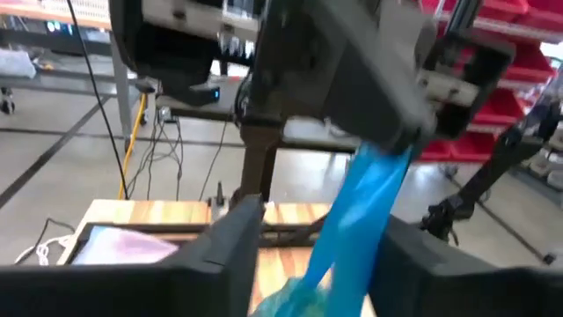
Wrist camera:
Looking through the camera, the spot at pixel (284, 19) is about 12 cm away.
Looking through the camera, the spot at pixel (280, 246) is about 77 cm away.
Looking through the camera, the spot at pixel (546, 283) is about 4 cm away.
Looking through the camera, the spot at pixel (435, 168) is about 301 cm away.
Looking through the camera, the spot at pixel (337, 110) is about 10 cm away.
